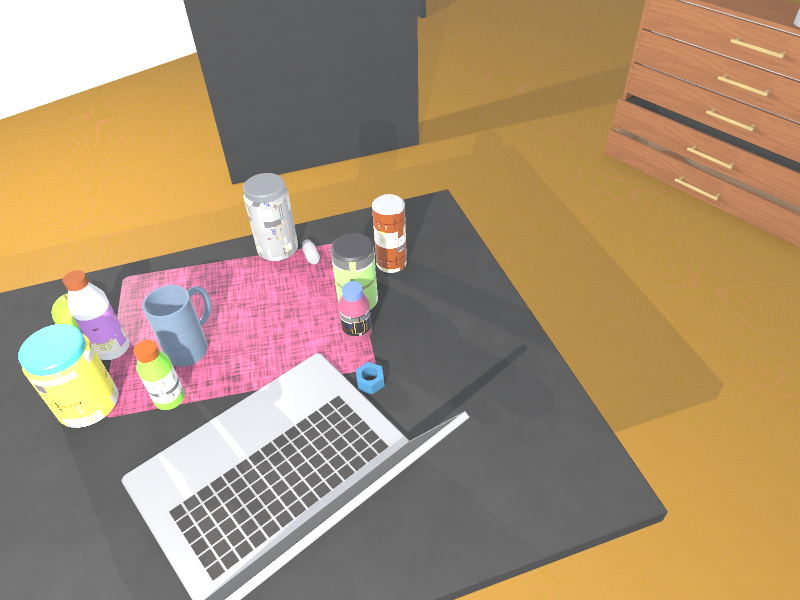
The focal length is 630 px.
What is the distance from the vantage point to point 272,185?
1.038m

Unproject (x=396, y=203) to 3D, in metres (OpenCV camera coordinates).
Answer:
(-0.006, -0.155, 1.009)

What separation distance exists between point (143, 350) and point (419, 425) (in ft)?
1.265

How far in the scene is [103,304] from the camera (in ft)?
2.997

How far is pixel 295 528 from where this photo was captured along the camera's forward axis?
76.1 cm

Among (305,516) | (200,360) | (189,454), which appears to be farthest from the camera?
(200,360)

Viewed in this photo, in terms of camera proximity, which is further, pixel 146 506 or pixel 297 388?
pixel 297 388

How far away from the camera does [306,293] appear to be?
1.062 m

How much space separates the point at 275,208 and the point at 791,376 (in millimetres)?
1482

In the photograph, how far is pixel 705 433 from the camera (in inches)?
62.80

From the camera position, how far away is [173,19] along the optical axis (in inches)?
122.48

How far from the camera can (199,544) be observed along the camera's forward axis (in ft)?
2.459

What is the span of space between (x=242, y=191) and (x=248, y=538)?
1.831 metres

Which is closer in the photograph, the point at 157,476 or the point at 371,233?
the point at 157,476

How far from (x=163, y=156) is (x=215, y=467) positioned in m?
2.071

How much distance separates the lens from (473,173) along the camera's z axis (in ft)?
7.972

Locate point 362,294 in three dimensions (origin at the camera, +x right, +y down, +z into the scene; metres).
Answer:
(-0.056, -0.008, 0.936)
